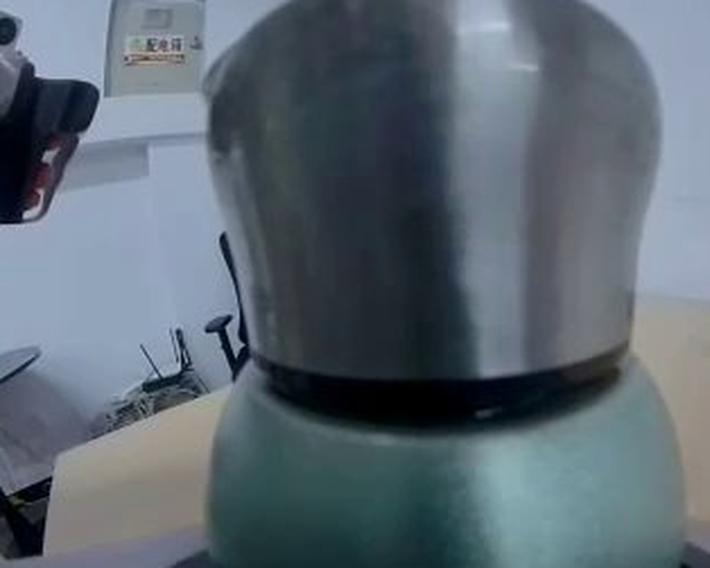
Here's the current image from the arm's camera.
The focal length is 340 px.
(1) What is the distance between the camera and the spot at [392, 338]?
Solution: about 6.2 centimetres
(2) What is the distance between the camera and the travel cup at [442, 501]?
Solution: about 4.8 centimetres
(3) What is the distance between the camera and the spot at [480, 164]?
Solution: about 5.6 centimetres
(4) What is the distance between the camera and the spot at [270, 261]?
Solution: about 7.4 centimetres
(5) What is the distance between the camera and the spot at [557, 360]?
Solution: about 5.7 centimetres
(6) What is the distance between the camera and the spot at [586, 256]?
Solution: about 5.6 centimetres
